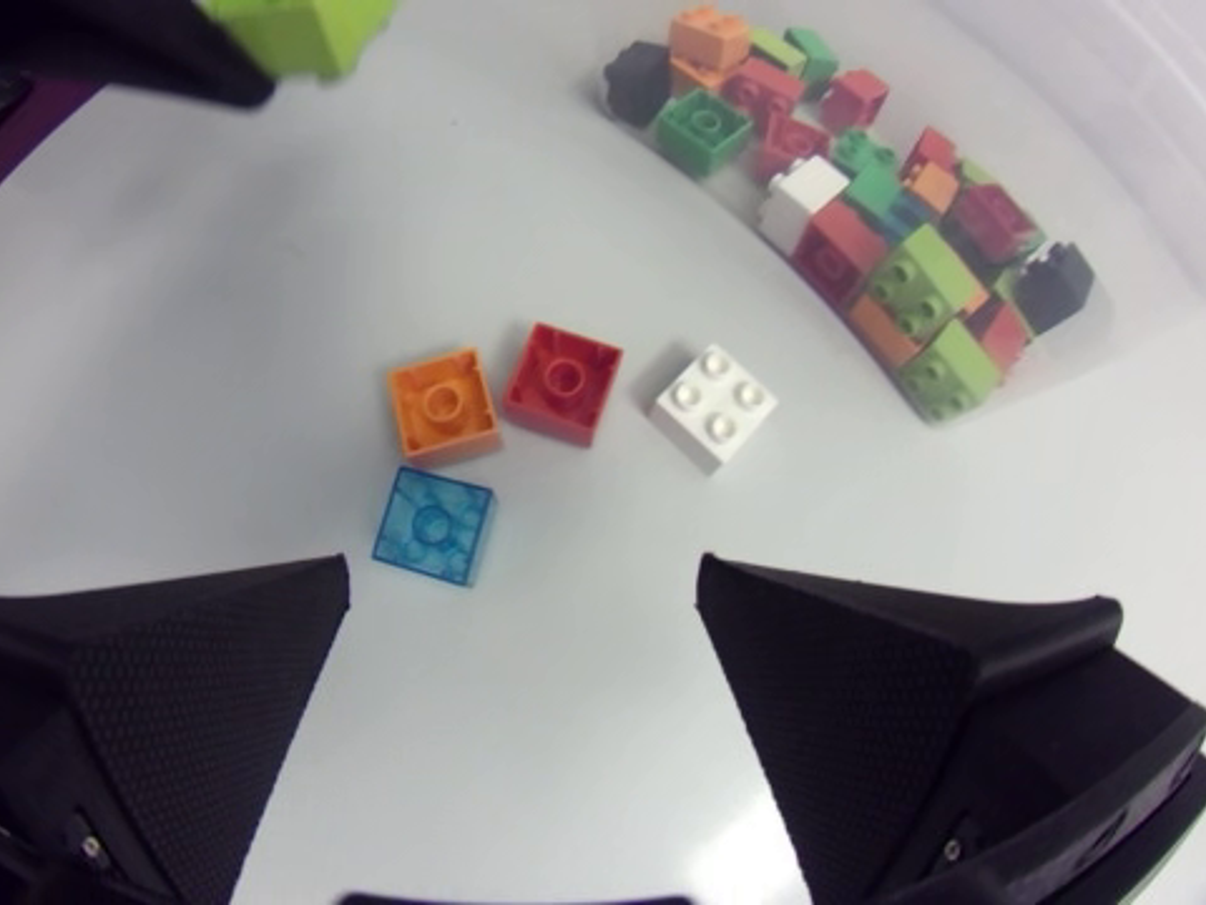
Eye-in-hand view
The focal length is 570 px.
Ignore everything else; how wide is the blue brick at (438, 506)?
I'd put it at 3.3 centimeters.

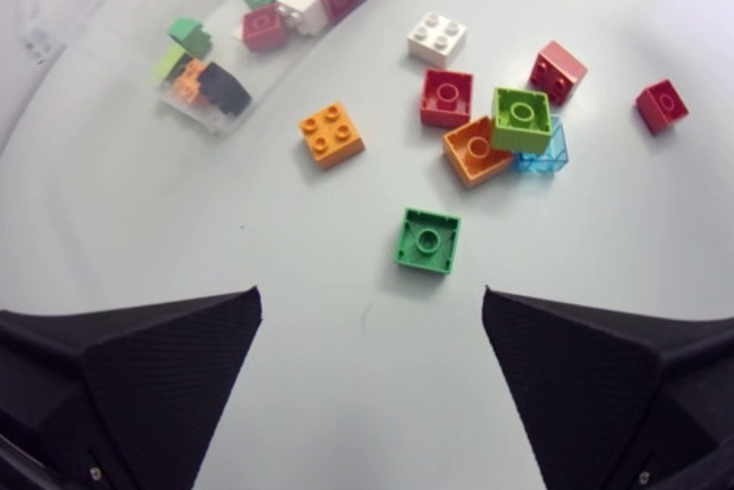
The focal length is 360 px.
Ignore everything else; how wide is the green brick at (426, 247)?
I'd put it at 3.3 centimeters.

